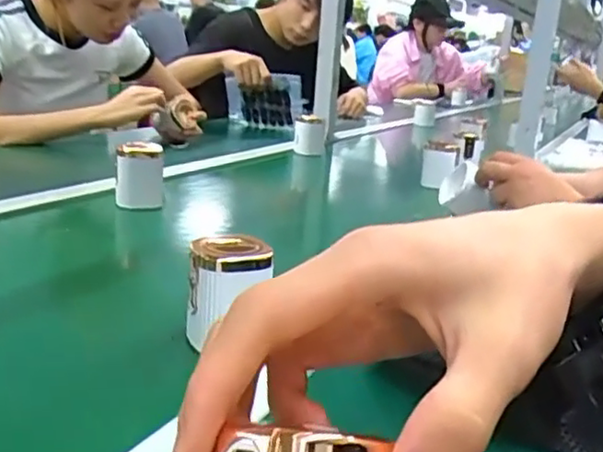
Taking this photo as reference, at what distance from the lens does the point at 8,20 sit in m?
1.195

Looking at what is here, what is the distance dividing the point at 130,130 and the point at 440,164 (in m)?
0.559

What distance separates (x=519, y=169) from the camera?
2.269ft

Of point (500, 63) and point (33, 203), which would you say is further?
point (500, 63)

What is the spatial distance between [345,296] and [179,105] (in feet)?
3.471

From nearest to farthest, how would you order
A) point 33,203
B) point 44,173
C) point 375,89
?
point 33,203 → point 44,173 → point 375,89

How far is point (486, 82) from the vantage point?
2.774m

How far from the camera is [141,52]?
1363 mm

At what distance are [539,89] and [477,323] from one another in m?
1.198

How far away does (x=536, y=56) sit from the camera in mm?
1226

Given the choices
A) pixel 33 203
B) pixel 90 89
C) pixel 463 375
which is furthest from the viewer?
pixel 90 89

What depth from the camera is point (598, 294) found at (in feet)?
0.869

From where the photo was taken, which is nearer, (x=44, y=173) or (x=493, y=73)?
(x=44, y=173)

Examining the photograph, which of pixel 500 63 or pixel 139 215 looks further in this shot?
pixel 500 63

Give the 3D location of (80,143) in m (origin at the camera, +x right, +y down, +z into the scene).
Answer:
(-0.379, -0.143, 1.170)

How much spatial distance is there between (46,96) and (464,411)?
1.257 metres

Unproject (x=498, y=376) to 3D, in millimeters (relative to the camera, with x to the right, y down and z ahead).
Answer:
(58, 45, 194)

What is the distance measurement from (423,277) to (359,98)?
68.88 inches

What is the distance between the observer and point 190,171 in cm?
101.6

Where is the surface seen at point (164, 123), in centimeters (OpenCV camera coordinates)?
(-24.6, -18.4, 121.6)

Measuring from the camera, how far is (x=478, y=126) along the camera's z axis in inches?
58.82

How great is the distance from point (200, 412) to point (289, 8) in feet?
5.530

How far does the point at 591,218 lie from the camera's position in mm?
253
